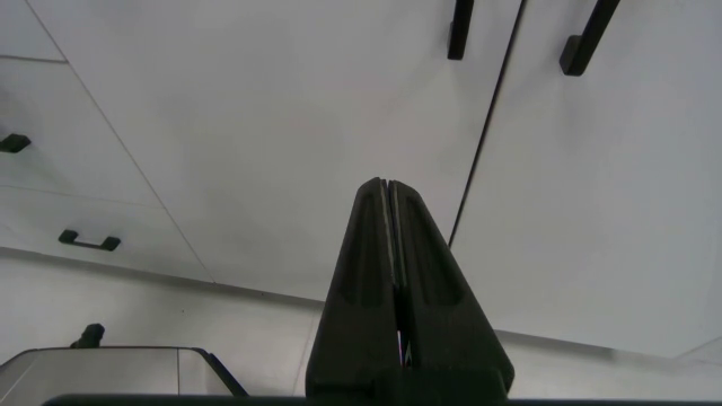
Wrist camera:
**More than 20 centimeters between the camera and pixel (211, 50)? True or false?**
True.

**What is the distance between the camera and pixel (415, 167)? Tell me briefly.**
The z-distance from the camera to pixel (415, 167) is 41.5 centimeters.

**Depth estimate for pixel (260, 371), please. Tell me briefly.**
From the lens, pixel (260, 371) is about 69.6 centimeters away.

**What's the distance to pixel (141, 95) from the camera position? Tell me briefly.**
Pixel (141, 95) appears at a camera distance of 37.5 centimeters.

